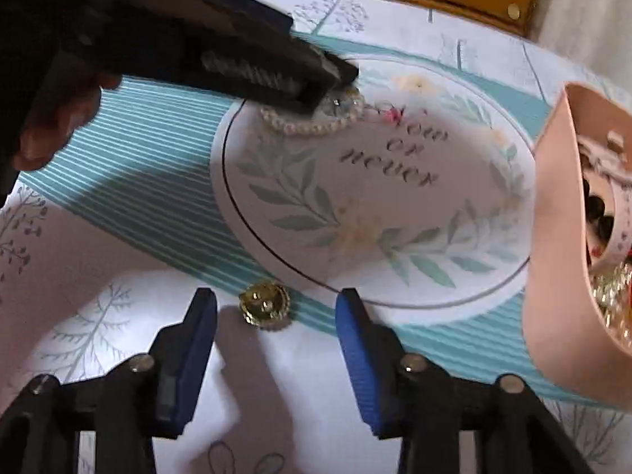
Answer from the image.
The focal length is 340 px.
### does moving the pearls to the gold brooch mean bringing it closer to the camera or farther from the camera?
Closer

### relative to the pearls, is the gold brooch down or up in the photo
Down

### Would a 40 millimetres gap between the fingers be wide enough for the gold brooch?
Yes

